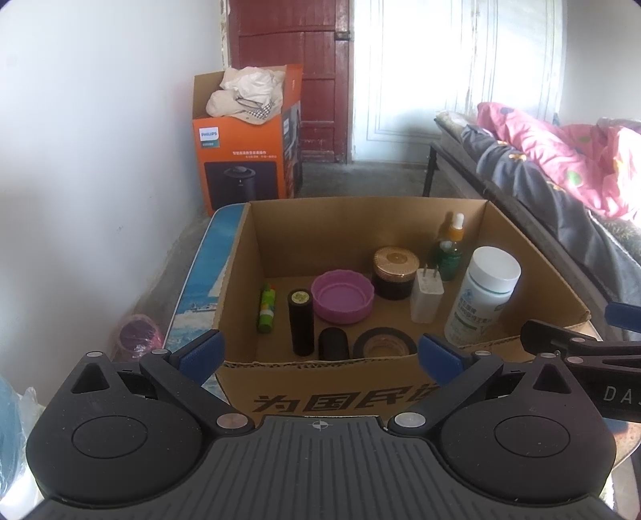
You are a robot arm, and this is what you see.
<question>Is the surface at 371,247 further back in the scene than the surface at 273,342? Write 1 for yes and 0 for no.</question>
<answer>1</answer>
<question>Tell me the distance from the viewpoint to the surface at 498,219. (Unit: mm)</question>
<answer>318 millimetres</answer>
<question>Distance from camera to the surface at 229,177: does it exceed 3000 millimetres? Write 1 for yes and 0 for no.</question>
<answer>0</answer>
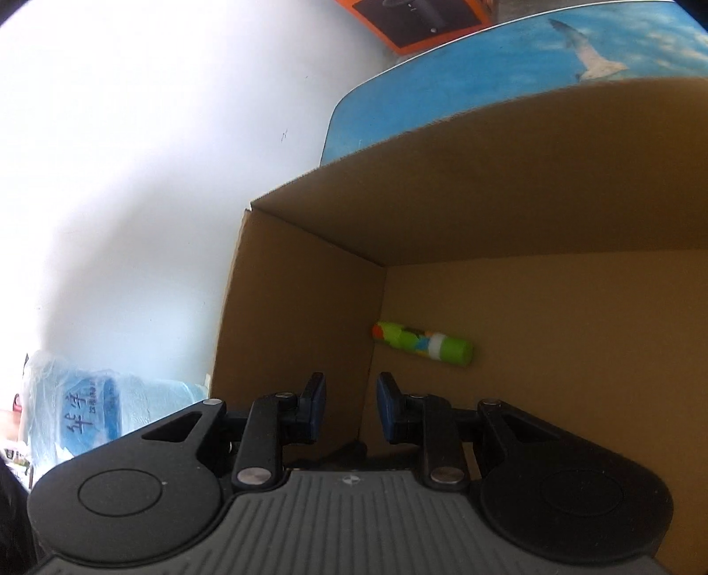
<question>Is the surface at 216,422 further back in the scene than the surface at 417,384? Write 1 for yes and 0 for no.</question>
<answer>0</answer>
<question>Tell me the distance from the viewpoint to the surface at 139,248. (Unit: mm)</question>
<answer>599 millimetres</answer>
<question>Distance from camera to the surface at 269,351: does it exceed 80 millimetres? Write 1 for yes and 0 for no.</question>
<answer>1</answer>
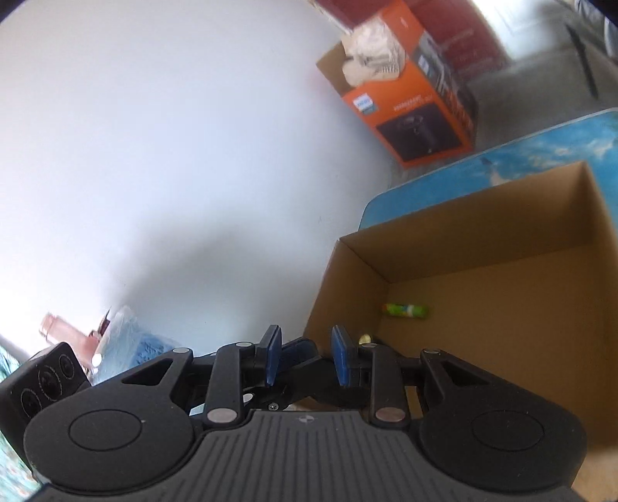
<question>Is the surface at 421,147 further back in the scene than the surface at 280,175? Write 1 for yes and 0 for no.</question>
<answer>1</answer>
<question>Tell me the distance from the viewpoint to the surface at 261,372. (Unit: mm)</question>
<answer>97 millimetres</answer>
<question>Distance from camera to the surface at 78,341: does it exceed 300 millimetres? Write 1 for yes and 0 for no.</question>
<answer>1</answer>
